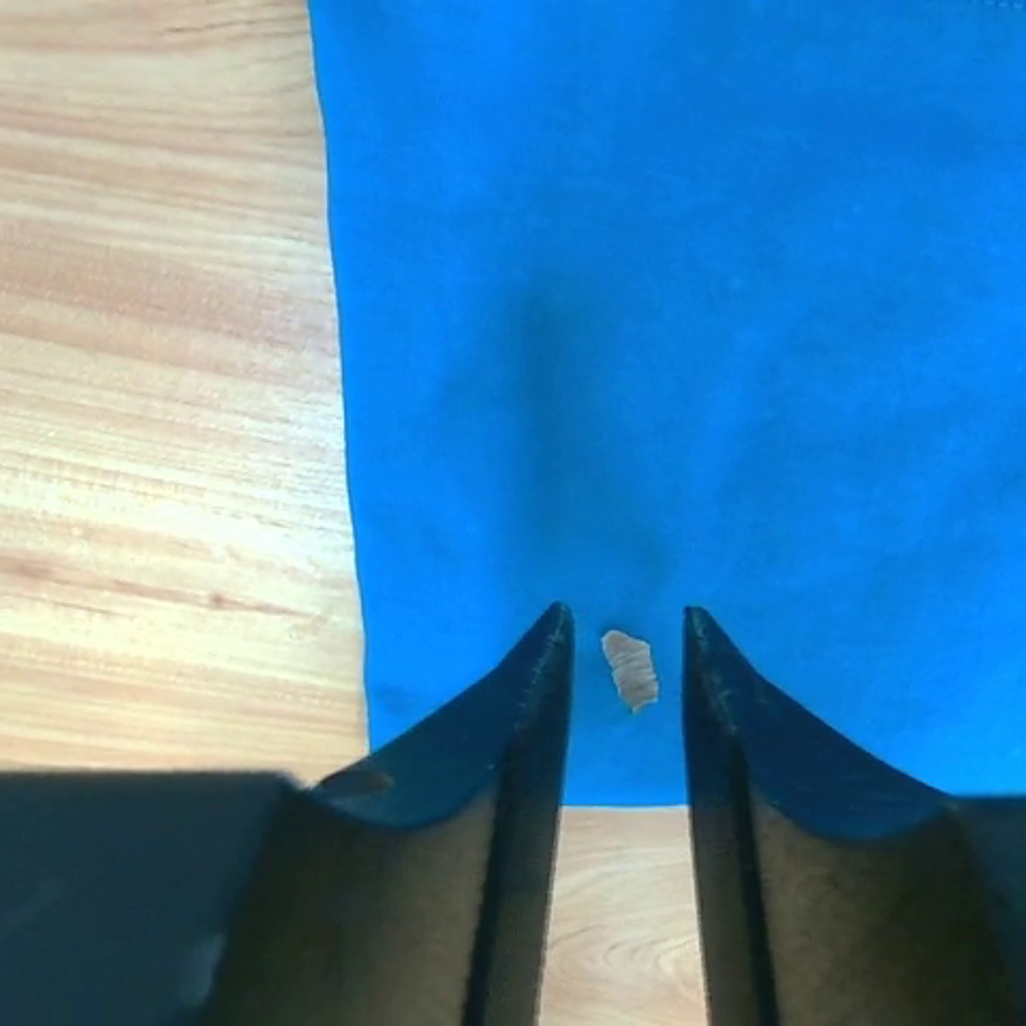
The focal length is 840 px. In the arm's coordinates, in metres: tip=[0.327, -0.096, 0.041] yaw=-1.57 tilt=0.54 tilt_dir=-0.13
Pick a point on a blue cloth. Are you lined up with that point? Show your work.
Blue cloth: at (862, 330)
Spot straight below the gripper: (619, 596)
Gap right in the image ~ 0.042 m
Gap up in the image ~ 0.052 m
Image right, in the arm's axes = (cos(yaw), sin(yaw)) = (cos(-1.57), sin(-1.57)) = (0.001, -1.000)
Image up, in the arm's axes = (-sin(yaw), cos(yaw)) = (1.000, 0.001)
Move = gap right * image right + gap up * image up = 0.042 * (0.001, -1.000) + 0.052 * (1.000, 0.001) = (0.052, -0.042) m
New position = tip + move = (0.327, -0.096) + (0.052, -0.042) = (0.379, -0.138) m
Distance to move = sqrt(0.052**2 + (-0.042)**2) = 0.067 m
Lined up (within 0.02 m)? 0.067 >= 0.02, so no
